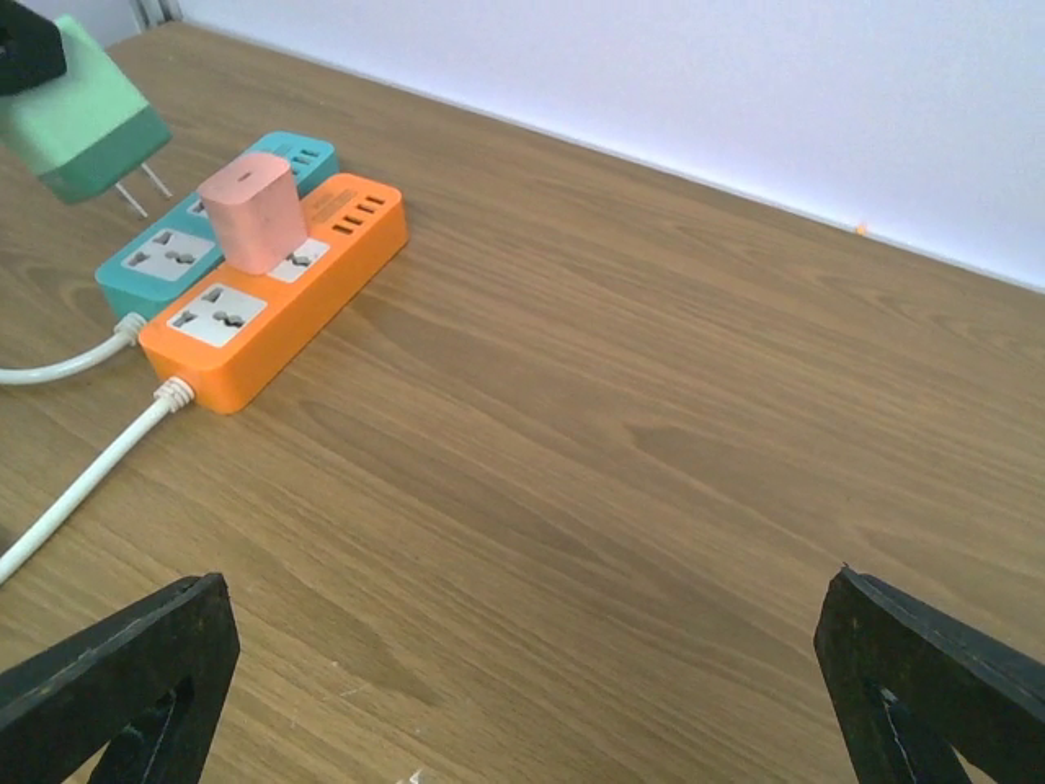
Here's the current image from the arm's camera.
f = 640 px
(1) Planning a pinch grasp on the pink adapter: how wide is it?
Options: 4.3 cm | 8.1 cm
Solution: 4.3 cm
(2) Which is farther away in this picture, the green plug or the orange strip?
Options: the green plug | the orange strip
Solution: the orange strip
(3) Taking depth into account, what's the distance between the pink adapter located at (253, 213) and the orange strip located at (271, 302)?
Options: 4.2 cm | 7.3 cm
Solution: 4.2 cm
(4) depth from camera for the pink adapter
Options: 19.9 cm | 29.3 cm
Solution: 29.3 cm
